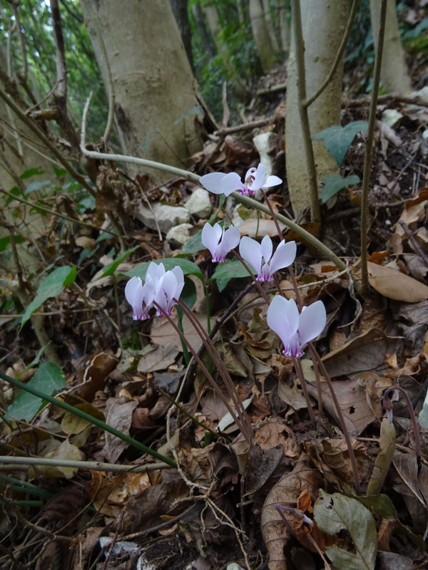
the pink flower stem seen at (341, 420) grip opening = 0.2 cm
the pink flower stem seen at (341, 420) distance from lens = 21.9 cm
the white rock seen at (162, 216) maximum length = 6.1 cm
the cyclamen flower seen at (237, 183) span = 3.9 cm
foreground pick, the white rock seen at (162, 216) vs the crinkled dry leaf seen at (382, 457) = The crinkled dry leaf
